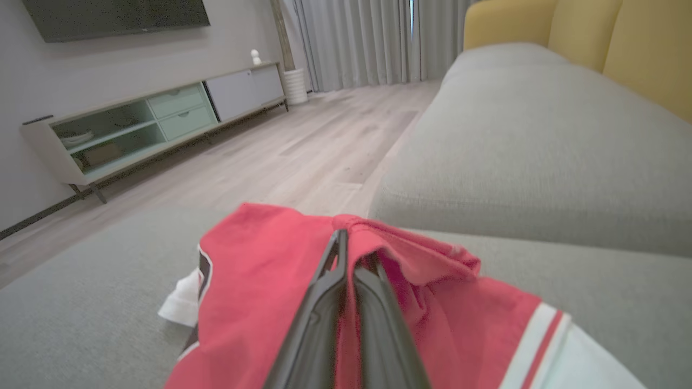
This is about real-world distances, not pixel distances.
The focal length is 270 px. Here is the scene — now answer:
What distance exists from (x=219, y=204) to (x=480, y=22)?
7.475 ft

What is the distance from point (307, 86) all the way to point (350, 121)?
1908mm

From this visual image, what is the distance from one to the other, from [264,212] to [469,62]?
165.9 centimetres

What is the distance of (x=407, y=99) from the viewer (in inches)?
93.86

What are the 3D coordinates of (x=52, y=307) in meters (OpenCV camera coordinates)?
(-0.314, 0.097, 0.269)

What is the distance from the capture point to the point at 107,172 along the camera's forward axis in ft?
4.970

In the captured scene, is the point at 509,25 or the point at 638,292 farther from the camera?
the point at 509,25

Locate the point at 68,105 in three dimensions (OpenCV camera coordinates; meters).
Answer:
(-1.678, -0.676, 1.529)

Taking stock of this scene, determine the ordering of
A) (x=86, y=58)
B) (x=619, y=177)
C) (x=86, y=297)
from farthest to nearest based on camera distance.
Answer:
(x=86, y=58) > (x=619, y=177) > (x=86, y=297)

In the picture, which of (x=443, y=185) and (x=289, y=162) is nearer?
(x=443, y=185)

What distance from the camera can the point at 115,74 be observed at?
1.719 m

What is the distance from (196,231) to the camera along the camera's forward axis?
13.72 inches

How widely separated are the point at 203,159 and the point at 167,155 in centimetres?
51.3

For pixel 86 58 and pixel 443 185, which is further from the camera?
pixel 86 58

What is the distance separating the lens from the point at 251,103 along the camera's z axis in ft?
7.694

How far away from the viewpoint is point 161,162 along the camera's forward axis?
6.781 feet

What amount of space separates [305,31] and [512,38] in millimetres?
2418

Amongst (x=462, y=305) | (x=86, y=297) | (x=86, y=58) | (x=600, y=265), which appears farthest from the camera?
(x=86, y=58)

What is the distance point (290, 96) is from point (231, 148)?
125.0cm

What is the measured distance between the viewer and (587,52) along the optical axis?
1061mm

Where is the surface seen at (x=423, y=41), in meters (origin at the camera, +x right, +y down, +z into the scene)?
(0.834, -1.908, 2.870)

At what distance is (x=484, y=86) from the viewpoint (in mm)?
800

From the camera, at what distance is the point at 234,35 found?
2.499 metres
